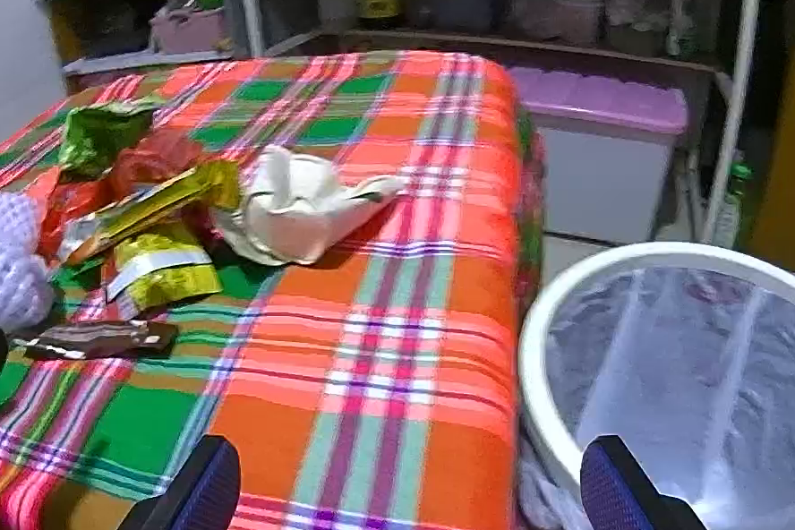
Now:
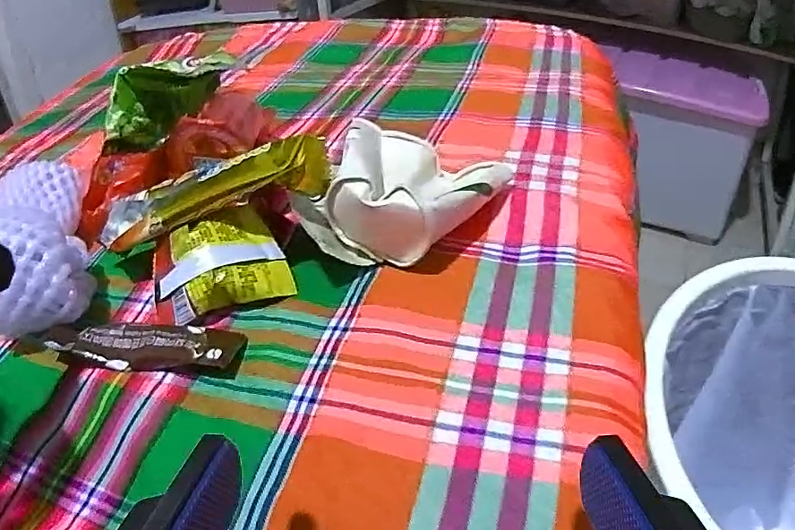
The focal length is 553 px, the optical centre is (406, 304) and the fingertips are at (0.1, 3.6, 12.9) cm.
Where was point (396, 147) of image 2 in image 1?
[303, 167]
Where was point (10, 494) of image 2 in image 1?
out of view
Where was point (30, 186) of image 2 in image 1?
out of view
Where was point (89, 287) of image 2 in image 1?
[49, 297]
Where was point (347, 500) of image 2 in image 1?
[256, 440]
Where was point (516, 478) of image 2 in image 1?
[393, 418]
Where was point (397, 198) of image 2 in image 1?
[297, 206]
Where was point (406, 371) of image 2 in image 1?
[305, 343]
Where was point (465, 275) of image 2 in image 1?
[359, 268]
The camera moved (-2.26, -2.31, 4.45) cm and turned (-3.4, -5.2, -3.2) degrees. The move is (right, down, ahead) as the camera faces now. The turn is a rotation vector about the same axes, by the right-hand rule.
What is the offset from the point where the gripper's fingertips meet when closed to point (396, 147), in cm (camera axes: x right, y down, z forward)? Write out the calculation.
Match in image 1: (303, 167)
Lens distortion: too large to triangulate
Depth ≈ 26.4 cm
Right of the camera ≈ -0.5 cm
Down from the camera ≈ -7.7 cm
From the fingertips = (right, down, depth) - fingertips = (-0.5, -7.7, 26.4) - (0.1, 3.6, 12.9) = (-0.6, -11.3, 13.5) cm
Between the fingers? no
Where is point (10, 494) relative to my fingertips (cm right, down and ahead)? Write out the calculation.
Match in image 1: out of view, so can't triangulate
Depth ≈ 16.1 cm
Right of the camera ≈ -15.1 cm
Down from the camera ≈ 7.3 cm
From the fingertips = (right, down, depth) - fingertips = (-15.1, 7.3, 16.1) - (0.1, 3.6, 12.9) = (-15.2, 3.7, 3.2) cm
Between the fingers? no
